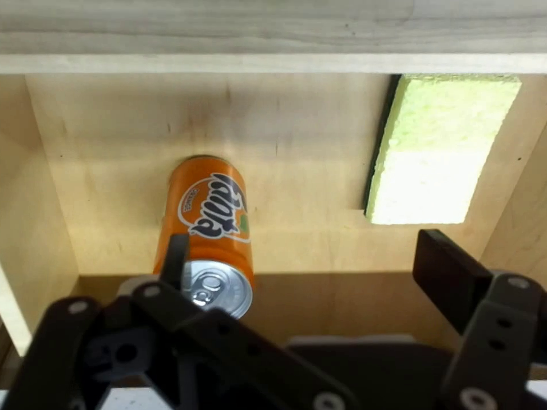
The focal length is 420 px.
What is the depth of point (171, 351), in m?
0.100
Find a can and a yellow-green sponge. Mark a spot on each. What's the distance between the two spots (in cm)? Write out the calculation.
Can: pixel (206, 210), depth ≈ 24.0 cm
Yellow-green sponge: pixel (448, 113), depth ≈ 25.5 cm
Gap in the image plane ≈ 15.8 cm
Depth gap = 25.5 - 24.0 = 1.5 cm
Total distance = √(gap in the image plane² + depth gap²) = √(15.8² + 1.5²) = 15.9 cm
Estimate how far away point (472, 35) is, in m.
0.143
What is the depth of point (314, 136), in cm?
28.4
